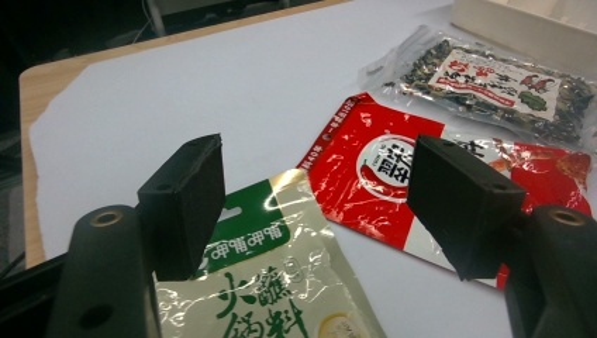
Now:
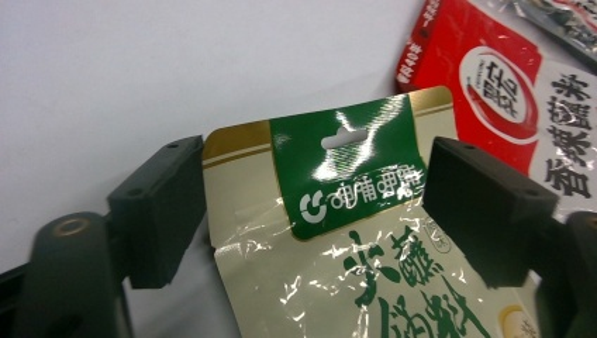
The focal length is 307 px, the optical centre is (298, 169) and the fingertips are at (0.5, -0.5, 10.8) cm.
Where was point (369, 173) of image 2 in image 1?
[243, 234]
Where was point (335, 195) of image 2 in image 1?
[215, 250]
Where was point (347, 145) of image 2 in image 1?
[229, 218]
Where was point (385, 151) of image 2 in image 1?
[259, 219]
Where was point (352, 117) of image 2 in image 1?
[236, 199]
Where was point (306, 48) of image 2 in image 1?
[237, 163]
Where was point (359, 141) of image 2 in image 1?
[237, 215]
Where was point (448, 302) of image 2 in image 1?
[287, 314]
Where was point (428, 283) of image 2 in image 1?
[276, 303]
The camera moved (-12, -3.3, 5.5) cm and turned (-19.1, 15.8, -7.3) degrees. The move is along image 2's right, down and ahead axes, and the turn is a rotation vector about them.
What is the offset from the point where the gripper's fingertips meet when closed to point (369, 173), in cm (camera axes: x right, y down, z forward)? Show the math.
Match in image 1: (243, 234)
Lens distortion: small
With the camera's turn undone = (243, 234) rotated by (19.1, -15.8, 7.3) degrees = (147, 117)
Parallax in x = 147 − 369 = -222 px
Pixels from centre = 147 − 298 = -151 px
Depth = (focal length × move right − pixels from centre × move ahead) ÷ parallax = (307 × (-12) − (-151) × 5.5) ÷ (-222) = (-3684 − (-830.5)) ÷ (-222) = -2853.5 ÷ (-222) = 12.9 cm
Right of the camera = (x − centre x) × depth ÷ focal length = (369 − 298) × 12.9 ÷ 307 = 3.0 cm
Down from the camera = (y − centre y) × depth ÷ focal length = (173 − 169) × 12.9 ÷ 307 = 0.2 cm
Offset = (right, down, depth) − fingertips = (3.0, 0.2, 12.9) − (0.5, -0.5, 10.8) = (2.5, 0.7, 2.1) cm
Would closing now pinch that exact spot? no
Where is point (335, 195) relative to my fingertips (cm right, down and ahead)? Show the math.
Match in image 1: (215, 250)
Lens distortion: small
With the camera's turn undone = (215, 250) rotated by (19.1, -15.8, 7.3) degrees = (113, 131)
Parallax in x = 113 − 335 = -222 px
Pixels from centre = 113 − 298 = -185 px
Depth = (focal length × move right − pixels from centre × move ahead) ÷ parallax = (307 × (-12) − (-185) × 5.5) ÷ (-222) = (-3684 − (-1017.5)) ÷ (-222) = -2666.5 ÷ (-222) = 12.0 cm
Right of the camera = (x − centre x) × depth ÷ focal length = (335 − 298) × 12.0 ÷ 307 = 1.4 cm
Down from the camera = (y − centre y) × depth ÷ focal length = (195 − 169) × 12.0 ÷ 307 = 1.0 cm
Offset = (right, down, depth) − fingertips = (1.4, 1.0, 12.0) − (0.5, -0.5, 10.8) = (0.9, 1.5, 1.2) cm
Would closing now pinch that exact spot? maybe
